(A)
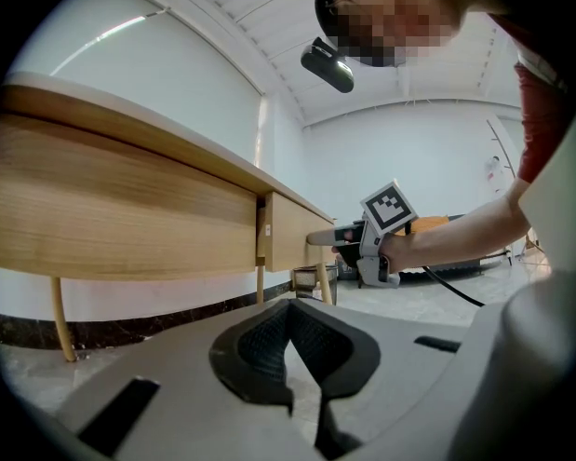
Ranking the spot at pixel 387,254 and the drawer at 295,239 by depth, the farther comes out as the drawer at 295,239.
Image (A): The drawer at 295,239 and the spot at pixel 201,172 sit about one hundred seventy-seven millimetres from each other.
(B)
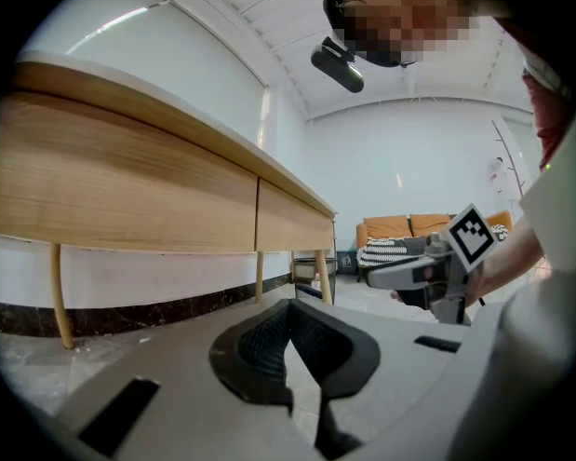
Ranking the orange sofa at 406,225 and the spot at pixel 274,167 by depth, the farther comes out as the orange sofa at 406,225.
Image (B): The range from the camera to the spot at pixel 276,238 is two hundred thirty-three millimetres.
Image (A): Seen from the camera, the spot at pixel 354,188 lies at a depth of one thousand eight hundred ninety-one millimetres.
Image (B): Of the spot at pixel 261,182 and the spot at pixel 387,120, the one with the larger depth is the spot at pixel 387,120.
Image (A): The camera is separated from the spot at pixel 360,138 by one thousand nine hundred sixteen millimetres.
